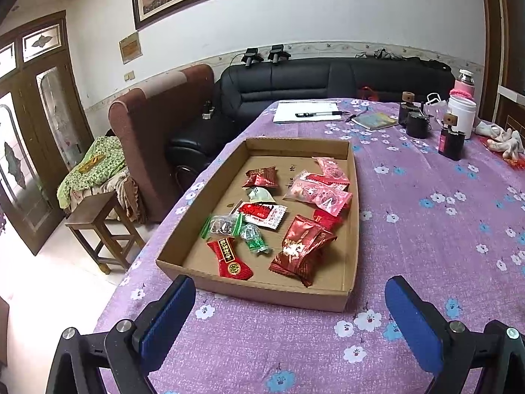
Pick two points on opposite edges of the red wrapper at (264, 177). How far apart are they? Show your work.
Actual size ≈ 4.5 cm
Edge pixels: (247, 179), (276, 176)
Size in the image = √((276 - 247)² + (179 - 176)²) = 29 px
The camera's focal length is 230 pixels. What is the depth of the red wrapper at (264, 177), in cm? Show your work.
Distance = focal length × actual size / size in the image = 230 × 4.5 / 29 = 35.7 cm
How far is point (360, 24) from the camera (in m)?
1.25
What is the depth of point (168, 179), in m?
1.35
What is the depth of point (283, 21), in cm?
133.0
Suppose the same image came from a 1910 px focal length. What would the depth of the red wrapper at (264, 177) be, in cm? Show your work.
Distance = focal length × actual size / size in the image = 1910 × 4.5 / 29 = 296.4 cm
